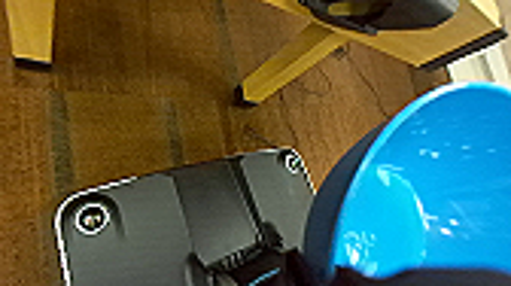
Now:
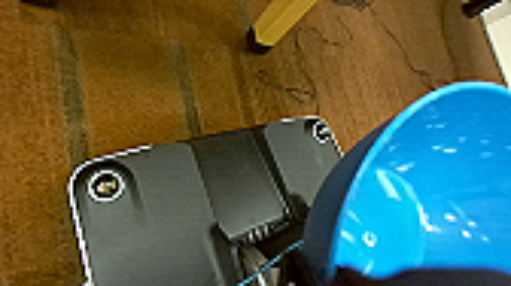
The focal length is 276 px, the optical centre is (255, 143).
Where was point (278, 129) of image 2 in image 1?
[254, 160]
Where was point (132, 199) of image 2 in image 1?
[116, 230]
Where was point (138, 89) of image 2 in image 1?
[121, 116]
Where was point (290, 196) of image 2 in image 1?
[263, 223]
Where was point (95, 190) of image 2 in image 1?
[82, 223]
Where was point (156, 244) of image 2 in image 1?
[137, 274]
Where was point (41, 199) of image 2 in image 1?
[20, 225]
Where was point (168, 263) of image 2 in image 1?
out of view
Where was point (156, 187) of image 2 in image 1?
[139, 218]
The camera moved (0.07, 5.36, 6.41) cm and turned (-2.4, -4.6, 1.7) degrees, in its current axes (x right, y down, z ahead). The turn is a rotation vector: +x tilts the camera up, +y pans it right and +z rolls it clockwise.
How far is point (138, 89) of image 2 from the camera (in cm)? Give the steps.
In image 1: (121, 116)
Lens distortion: small
Without the rotation = (121, 116) rotated by (2.4, 4.6, -1.7) degrees = (146, 109)
Shift in y = 109 - 89 = 20 px
Pixels from centre = 109 - 143 = -34 px
Depth = (focal length × move down - pixels from centre × move ahead) / shift = (276 × 5.36 - (-34) × 6.41) / 20 = (1479.36 - (-217.94)) / 20 = 1697.3 / 20 = 84.9 cm
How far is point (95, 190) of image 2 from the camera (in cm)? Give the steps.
In image 1: (82, 223)
Lens distortion: small
Without the rotation = (82, 223) rotated by (2.4, 4.6, -1.7) degrees = (115, 212)
Shift in y = 212 - 190 = 22 px
Pixels from centre = 212 - 143 = 69 px
Depth = (focal length × move down - pixels from centre × move ahead) / shift = (276 × 5.36 - 69 × 6.41) / 22 = (1479.36 - 442.29) / 22 = 1037.07 / 22 = 47.1 cm
